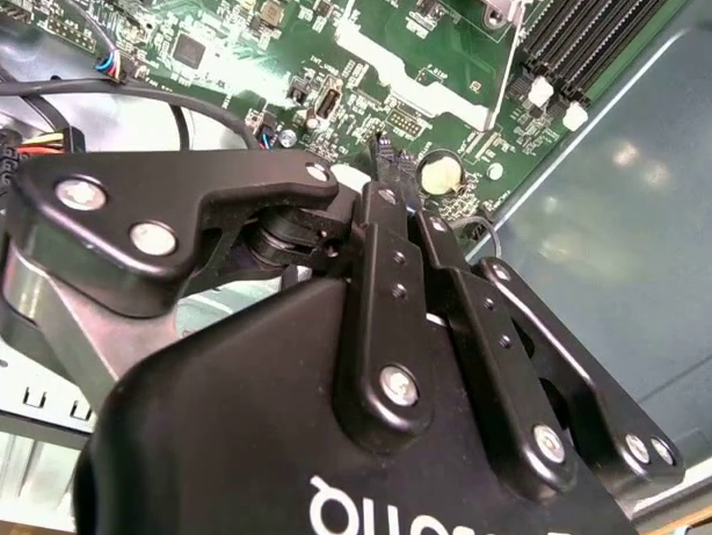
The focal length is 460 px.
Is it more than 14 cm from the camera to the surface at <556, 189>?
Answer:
Yes
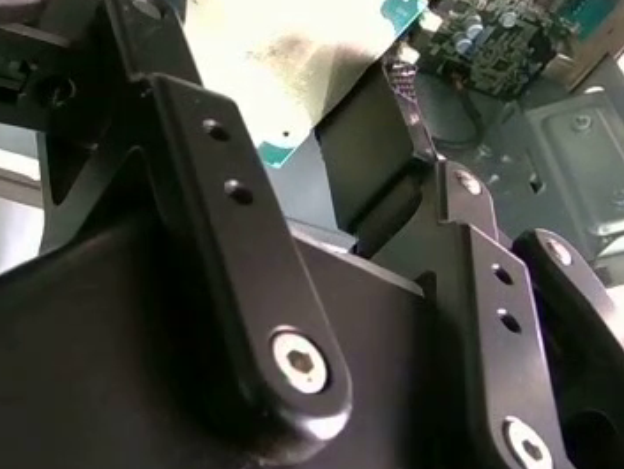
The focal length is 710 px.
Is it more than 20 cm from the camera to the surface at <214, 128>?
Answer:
No
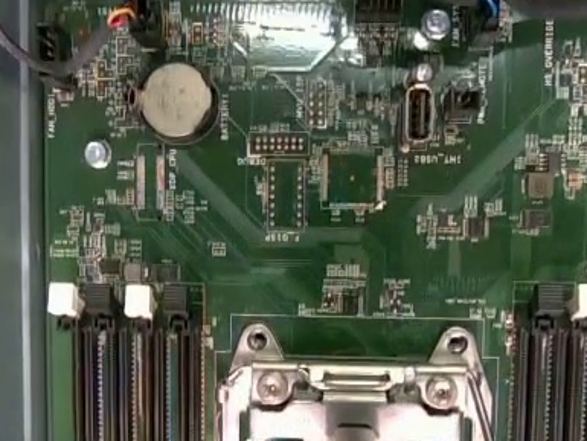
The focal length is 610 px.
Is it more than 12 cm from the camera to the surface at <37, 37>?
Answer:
Yes
